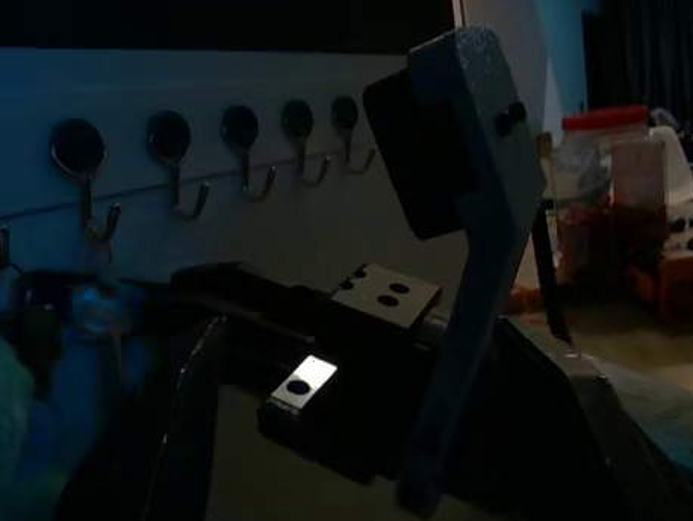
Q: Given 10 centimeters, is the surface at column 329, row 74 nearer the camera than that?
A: no
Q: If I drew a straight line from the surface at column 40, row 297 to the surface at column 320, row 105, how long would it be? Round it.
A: roughly 17 centimeters
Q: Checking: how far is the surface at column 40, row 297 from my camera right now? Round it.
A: roughly 18 centimeters
